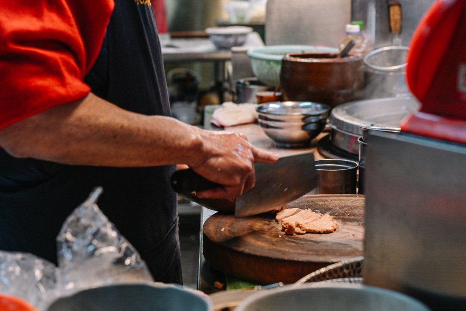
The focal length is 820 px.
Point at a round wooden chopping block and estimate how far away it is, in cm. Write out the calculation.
Pixel: (279, 249)
Opposite edges: (204, 256), (363, 227)
Size in pixels = √((363 − 204)² + (256 − 227)²) = 162 px
True size ≈ 32.4 cm
Depth = focal length × true size ÷ size in pixels = 820 × 32.4 ÷ 162 = 164.0 cm
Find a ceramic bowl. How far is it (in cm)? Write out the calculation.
Pixel: (273, 60)
Opposite edges: (252, 67), (336, 49)
Size in pixels = √((336 − 252)² + (67 − 49)²) = 86 px
True size ≈ 29.9 cm
Depth = focal length × true size ÷ size in pixels = 820 × 29.9 ÷ 86 = 285.1 cm
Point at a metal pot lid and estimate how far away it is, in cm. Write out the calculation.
Pixel: (372, 113)
Opposite edges: (327, 121), (419, 106)
Size in pixels = √((419 − 327)² + (121 − 106)²) = 93 px
True size ≈ 26.7 cm
Depth = focal length × true size ÷ size in pixels = 820 × 26.7 ÷ 93 = 235.4 cm
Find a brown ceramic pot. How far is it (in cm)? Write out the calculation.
Pixel: (322, 78)
Opposite edges: (280, 76), (363, 80)
Size in pixels = √((363 − 280)² + (80 − 76)²) = 83 px
True size ≈ 25.8 cm
Depth = focal length × true size ÷ size in pixels = 820 × 25.8 ÷ 83 = 254.9 cm
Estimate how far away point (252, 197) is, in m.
1.732
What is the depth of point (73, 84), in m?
1.446
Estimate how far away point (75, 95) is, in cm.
144.5
